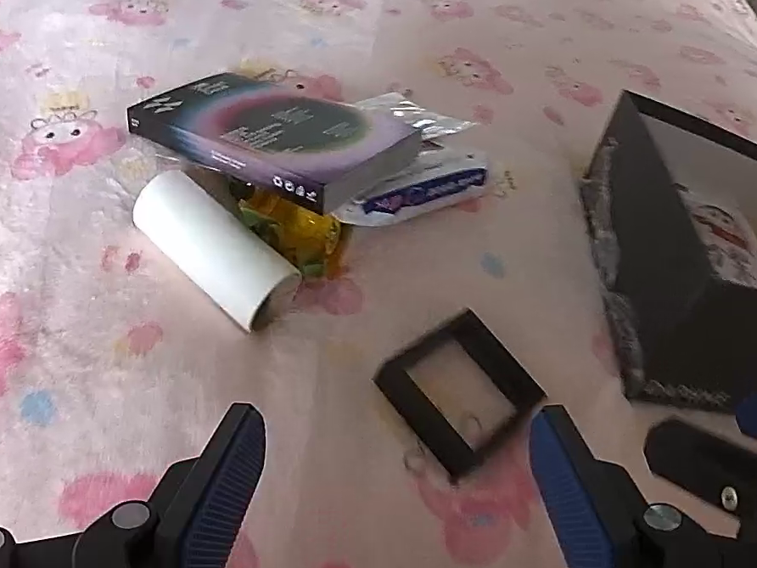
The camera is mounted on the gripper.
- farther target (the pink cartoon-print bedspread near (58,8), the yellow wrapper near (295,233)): The pink cartoon-print bedspread.
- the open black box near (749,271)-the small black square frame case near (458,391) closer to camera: The small black square frame case.
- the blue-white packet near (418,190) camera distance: 32.3 centimetres.
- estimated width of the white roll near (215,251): 4.2 centimetres.
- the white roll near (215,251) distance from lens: 26.1 centimetres.
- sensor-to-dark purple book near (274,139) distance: 29.6 centimetres.
